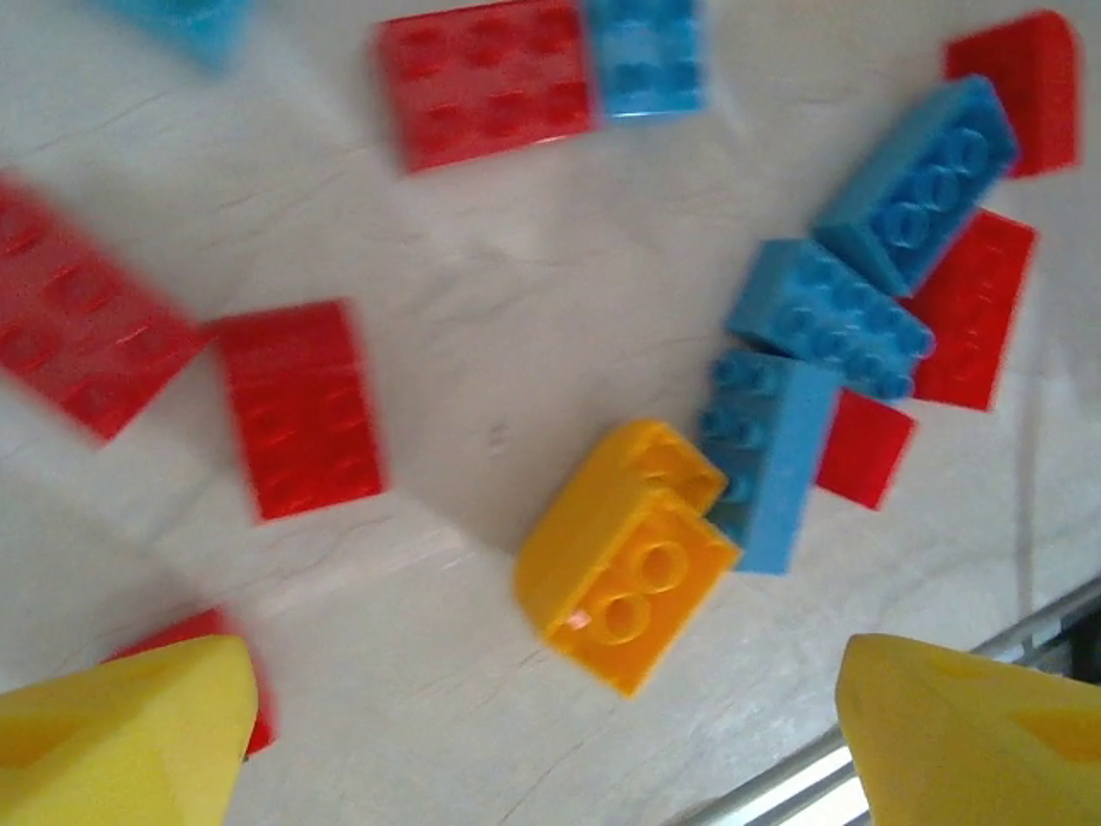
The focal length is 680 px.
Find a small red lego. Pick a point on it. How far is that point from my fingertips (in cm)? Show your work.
Where the fingertips would meet: pixel (546, 670), depth ~ 9.3 cm
Small red lego: pixel (969, 296), depth ~ 22.3 cm
Forward = object depth - fingertip depth = 22.3 - 9.3 = 13.0 cm
Right of the fingertips ~ 14.2 cm
Down from the fingertips ~ -7.5 cm
Total distance = sqrt(forward**2 + right**2 + down**2) = sqrt(13.0**2 + 14.2**2 + (-7.5)**2) = 20.7 cm
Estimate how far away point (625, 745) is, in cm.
23.3
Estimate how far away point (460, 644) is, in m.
0.202
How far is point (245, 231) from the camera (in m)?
0.160
